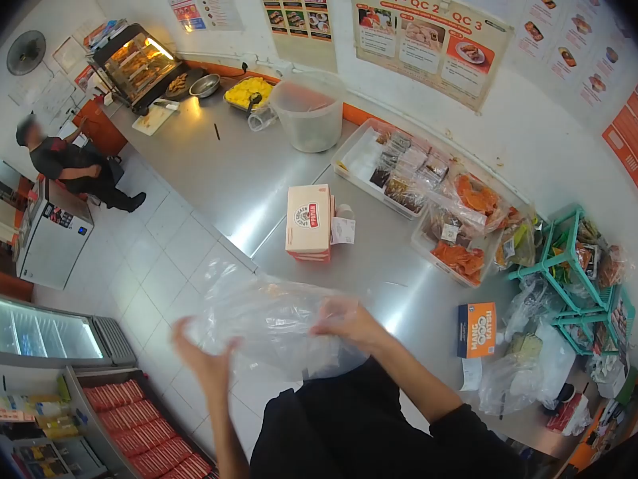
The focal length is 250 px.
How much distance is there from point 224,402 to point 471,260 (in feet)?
2.526

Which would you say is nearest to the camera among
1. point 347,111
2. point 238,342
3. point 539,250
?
point 238,342

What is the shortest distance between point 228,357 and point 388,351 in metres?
0.270

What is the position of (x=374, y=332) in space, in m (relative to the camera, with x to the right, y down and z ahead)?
(0.091, 0.153, 0.376)

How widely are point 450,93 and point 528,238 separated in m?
0.472

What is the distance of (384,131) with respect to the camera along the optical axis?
86.8 cm

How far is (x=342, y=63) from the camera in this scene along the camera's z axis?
690 millimetres

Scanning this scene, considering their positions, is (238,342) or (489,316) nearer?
(238,342)

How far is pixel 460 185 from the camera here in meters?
0.726

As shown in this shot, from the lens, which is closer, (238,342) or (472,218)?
(238,342)

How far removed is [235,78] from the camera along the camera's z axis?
1.093 meters

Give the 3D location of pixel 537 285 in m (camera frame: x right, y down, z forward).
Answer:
(0.724, 0.149, 0.556)

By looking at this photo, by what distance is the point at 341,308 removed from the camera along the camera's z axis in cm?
39.6

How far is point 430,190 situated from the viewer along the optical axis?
73.0 cm

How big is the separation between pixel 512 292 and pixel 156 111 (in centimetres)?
202.5

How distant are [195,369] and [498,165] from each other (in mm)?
959

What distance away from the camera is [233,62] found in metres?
0.950

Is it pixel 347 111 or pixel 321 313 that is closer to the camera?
pixel 321 313

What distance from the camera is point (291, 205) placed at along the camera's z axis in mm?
641

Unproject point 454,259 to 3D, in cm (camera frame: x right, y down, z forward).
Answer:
(43.7, 6.2, 70.3)

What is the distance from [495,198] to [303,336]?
2.531 ft

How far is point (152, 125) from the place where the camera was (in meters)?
1.107

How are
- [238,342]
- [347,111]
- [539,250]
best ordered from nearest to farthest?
[238,342]
[539,250]
[347,111]
